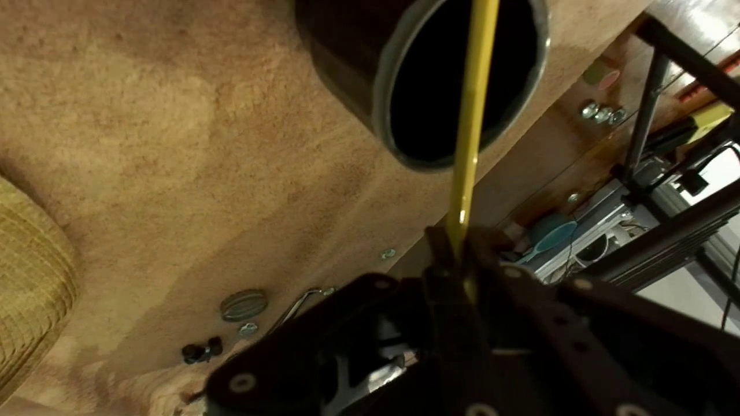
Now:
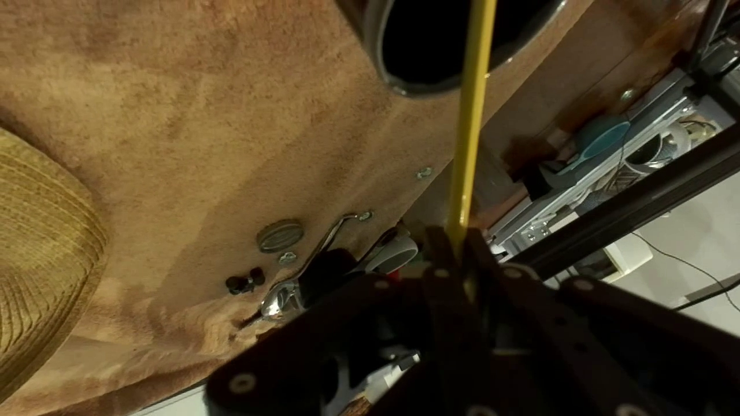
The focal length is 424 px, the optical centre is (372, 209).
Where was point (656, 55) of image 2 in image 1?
[596, 166]
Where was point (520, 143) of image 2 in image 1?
[480, 232]
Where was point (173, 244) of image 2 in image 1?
[138, 306]
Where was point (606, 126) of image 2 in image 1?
[555, 223]
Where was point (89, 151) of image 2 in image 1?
[80, 211]
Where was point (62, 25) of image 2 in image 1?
[87, 106]
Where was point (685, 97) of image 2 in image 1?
[623, 204]
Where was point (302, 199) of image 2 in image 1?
[271, 270]
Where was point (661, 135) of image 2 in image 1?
[607, 236]
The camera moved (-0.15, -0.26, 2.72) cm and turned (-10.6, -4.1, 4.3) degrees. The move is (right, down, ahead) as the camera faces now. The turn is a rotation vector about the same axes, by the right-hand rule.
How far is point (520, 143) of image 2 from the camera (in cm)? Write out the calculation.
Same point in image 1: (480, 232)
Lens distortion: small
Without the rotation = (480, 232) rotated by (10.6, 4.1, -4.3) degrees = (513, 143)
Shift in x = 513 - 520 = -7 px, too small to triangulate
Depth by eye ≈ 54.5 cm
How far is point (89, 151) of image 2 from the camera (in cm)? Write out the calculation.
Same point in image 1: (80, 211)
Lens distortion: small
Without the rotation = (80, 211) rotated by (10.6, 4.1, -4.3) degrees = (118, 154)
Shift in x = 118 - 89 = 29 px
Pixels from centre = 118 - 372 = -254 px
Depth = (focal length * move right - pixels from centre * move ahead) / shift = (424 * (-0.15) - (-254) * 2.72) / 29 = (-63.6 - (-690.88)) / 29 = 627.28 / 29 = 21.6 cm
